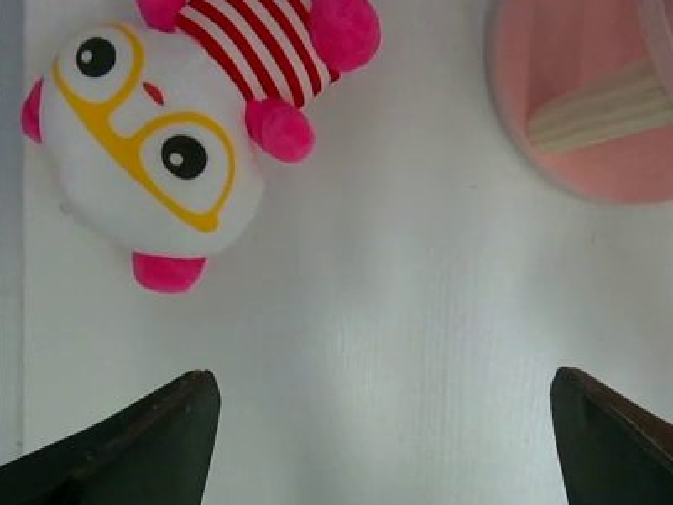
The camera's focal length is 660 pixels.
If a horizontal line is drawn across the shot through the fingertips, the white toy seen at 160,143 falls above it.
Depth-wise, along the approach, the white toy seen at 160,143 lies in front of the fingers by 17.3 cm.
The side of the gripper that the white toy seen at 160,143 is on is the left.
